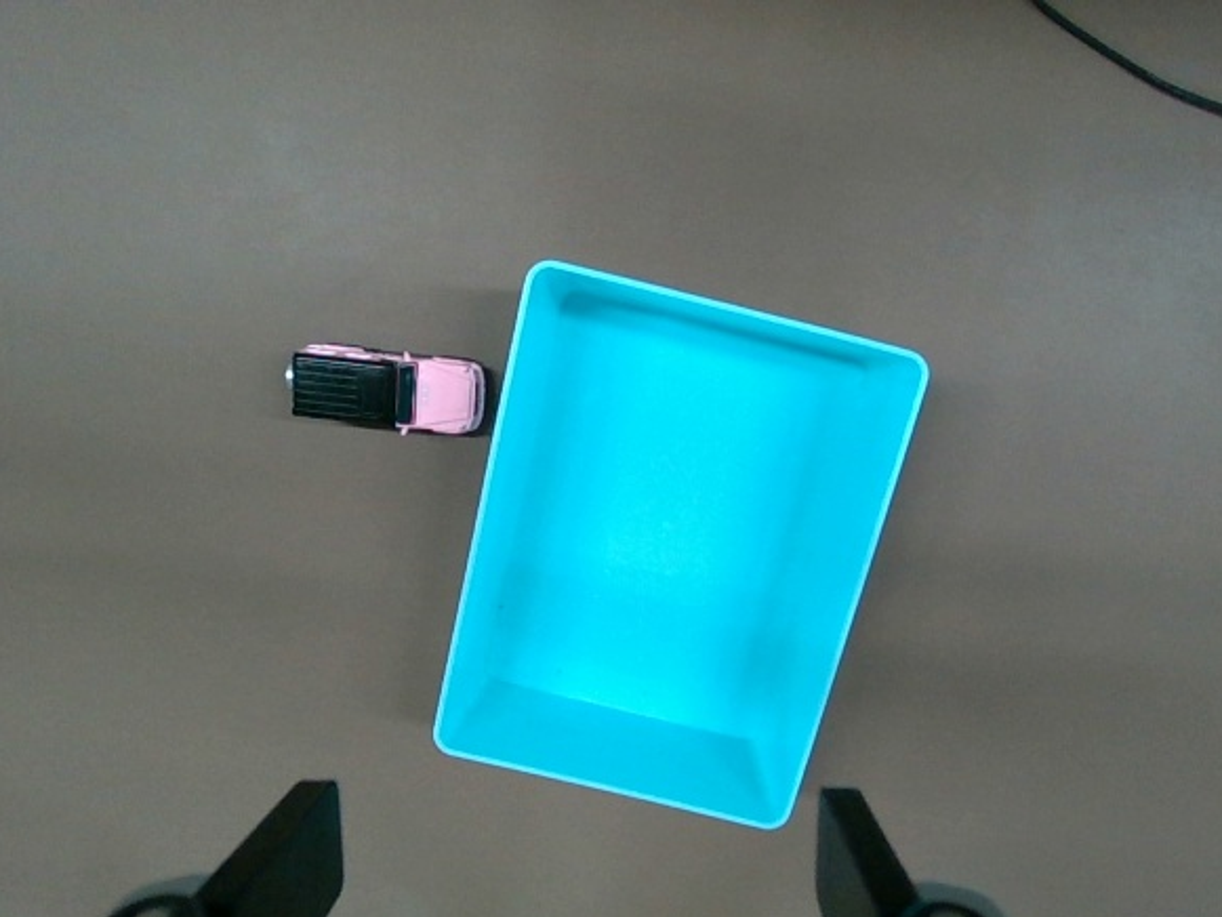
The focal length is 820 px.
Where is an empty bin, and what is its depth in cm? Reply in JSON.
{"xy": [730, 316], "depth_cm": 49.8}
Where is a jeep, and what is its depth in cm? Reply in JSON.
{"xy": [390, 392], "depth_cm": 53.9}
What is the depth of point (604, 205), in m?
0.553
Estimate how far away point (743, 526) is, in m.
0.592
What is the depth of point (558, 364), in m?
0.573
